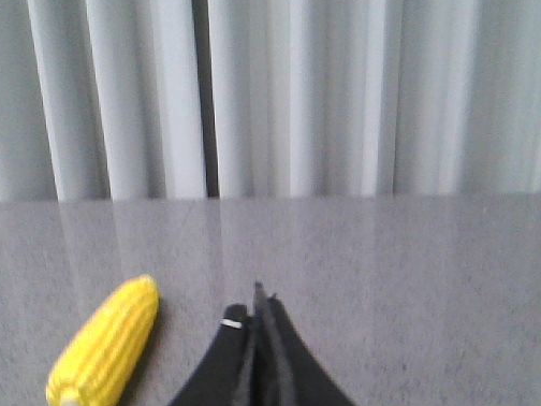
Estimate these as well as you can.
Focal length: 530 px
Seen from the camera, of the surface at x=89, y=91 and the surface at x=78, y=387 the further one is the surface at x=89, y=91.
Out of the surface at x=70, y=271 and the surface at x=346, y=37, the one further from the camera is the surface at x=346, y=37.
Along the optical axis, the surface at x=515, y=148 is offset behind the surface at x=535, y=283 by 26 cm.
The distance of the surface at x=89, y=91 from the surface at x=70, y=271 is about 34 cm.
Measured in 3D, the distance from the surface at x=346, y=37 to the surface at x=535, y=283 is 42 cm.
